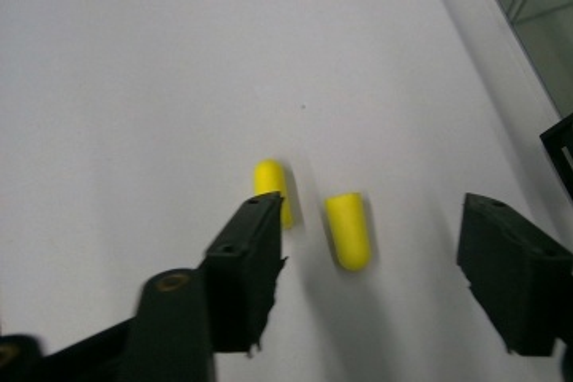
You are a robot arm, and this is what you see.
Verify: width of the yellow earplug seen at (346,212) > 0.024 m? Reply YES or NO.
NO
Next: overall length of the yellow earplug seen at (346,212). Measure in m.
0.024
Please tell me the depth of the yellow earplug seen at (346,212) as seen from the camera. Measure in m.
0.112
